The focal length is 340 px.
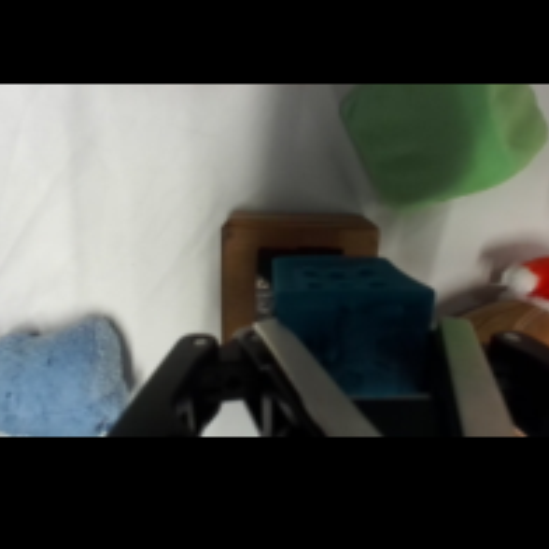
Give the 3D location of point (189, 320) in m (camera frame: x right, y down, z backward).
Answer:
(-0.061, 0.033, -0.243)

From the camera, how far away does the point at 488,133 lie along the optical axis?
163 mm

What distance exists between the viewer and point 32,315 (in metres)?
0.243

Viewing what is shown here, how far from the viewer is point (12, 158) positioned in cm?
21.1

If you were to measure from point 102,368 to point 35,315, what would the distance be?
7.5 cm

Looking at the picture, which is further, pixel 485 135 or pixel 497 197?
pixel 497 197

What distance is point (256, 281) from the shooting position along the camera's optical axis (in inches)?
7.74

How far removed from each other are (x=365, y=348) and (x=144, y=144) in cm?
18.0

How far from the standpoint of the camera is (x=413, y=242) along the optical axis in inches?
8.88

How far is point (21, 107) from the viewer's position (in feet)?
0.664

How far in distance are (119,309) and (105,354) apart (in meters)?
0.034

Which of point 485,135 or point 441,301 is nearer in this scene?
point 485,135

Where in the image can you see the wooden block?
[253,261]

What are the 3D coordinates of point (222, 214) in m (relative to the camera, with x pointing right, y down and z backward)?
(-0.034, -0.040, -0.221)

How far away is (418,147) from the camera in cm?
17.7

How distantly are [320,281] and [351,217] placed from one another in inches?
3.81

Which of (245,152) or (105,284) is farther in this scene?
(105,284)

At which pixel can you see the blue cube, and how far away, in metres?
(351, 326), 0.118 metres

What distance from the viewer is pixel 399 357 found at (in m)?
0.120
